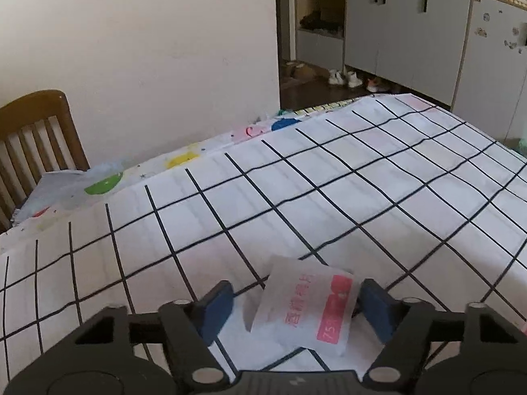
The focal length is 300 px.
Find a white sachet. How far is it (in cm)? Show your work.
Location: (306, 309)
Edges: (262, 294), (351, 317)
Span in pixels = √((351 − 262)² + (317 − 294)²) = 92 px
Physical span ≈ 4.9 cm
Distance = focal length × physical span / span in pixels = 300 × 4.9 / 92 = 16.0 cm
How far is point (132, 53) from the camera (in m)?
0.68
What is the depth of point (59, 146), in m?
0.59
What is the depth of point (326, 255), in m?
0.18
